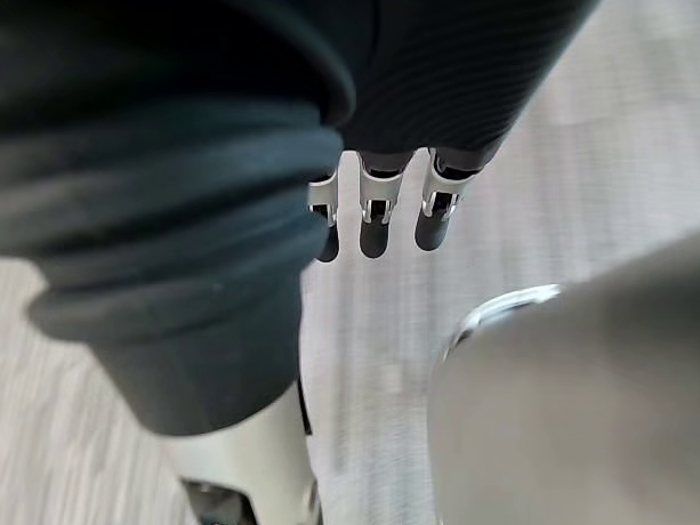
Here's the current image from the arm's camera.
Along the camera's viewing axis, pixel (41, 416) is 97.3 cm out.
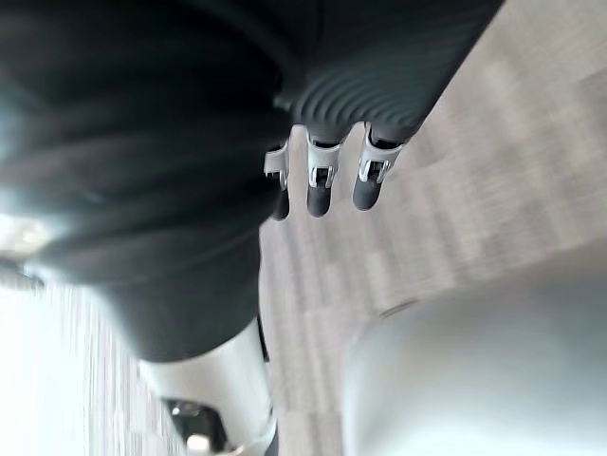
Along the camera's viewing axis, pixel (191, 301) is 6.1 cm out.
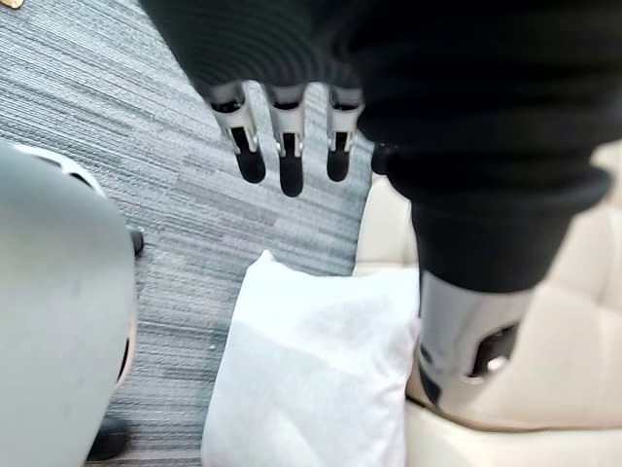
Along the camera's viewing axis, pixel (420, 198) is 6.6 cm out.
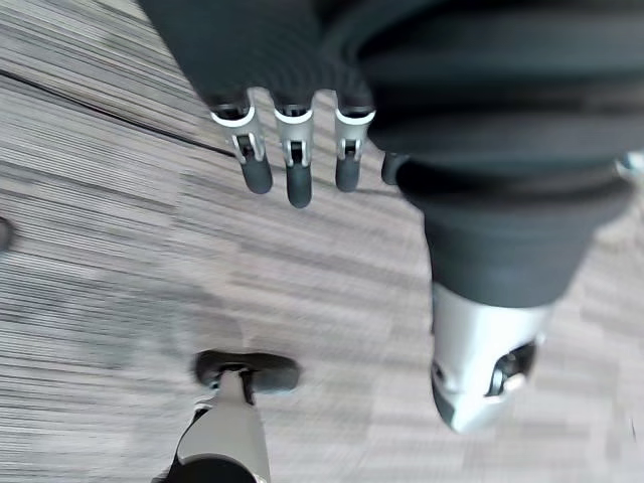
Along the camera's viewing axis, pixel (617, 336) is 91.2 cm out.
